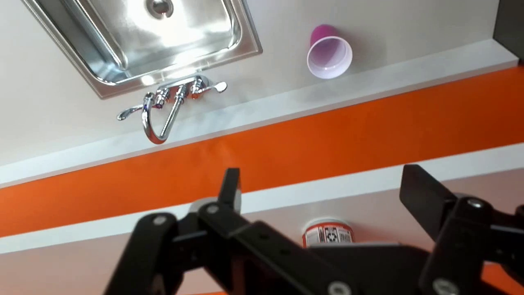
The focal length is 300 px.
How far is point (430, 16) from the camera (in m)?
0.671
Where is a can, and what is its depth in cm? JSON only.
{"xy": [326, 230], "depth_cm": 30.8}
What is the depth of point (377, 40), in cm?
71.2
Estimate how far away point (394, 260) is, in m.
0.087
